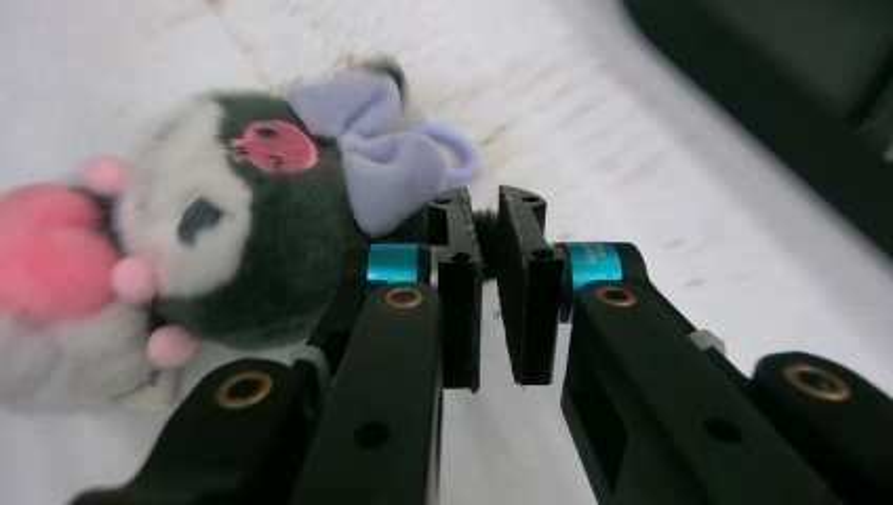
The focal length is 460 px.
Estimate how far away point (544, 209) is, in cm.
10.9
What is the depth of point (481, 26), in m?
0.20
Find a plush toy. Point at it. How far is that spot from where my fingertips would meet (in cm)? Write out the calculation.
Where the fingertips would meet: at (482, 278), depth ≈ 11.2 cm
Plush toy: at (177, 253), depth ≈ 11.6 cm
Ahead = object depth - fingertip depth = 11.6 - 11.2 = 0.4 cm
Right of the fingertips ≈ -7.7 cm
Down from the fingertips ≈ -0.6 cm
Straight-line distance = √(ahead² + right² + down²) = √(0.4² + (-7.7)² + (-0.6)²) = 7.7 cm
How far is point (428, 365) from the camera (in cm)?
6.1
